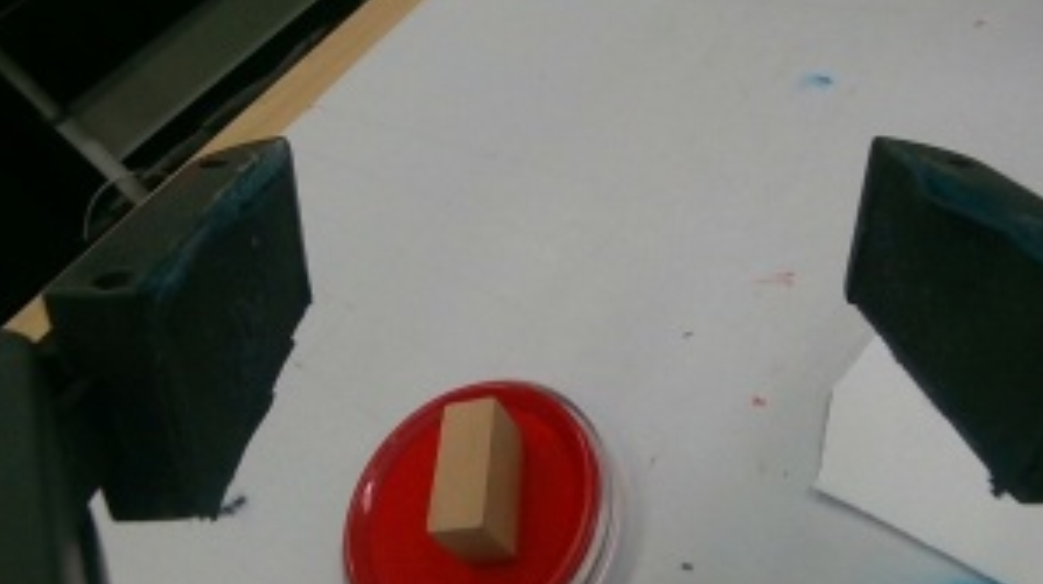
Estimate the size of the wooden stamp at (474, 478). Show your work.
Physical size: about 4.0 cm
Edge pixels: (474, 400), (474, 561)
Size in the image = 561 - 400 = 161 px
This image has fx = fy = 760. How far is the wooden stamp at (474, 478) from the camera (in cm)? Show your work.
Depth = focal length * physical size / size in the image = 760 * 4.0 / 161 = 18.9 cm
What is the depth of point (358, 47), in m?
0.484
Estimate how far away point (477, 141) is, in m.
0.349
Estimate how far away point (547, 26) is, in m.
0.393
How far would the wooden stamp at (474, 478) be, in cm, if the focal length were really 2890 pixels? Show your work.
Depth = focal length * physical size / size in the image = 2890 * 4.0 / 161 = 71.8 cm
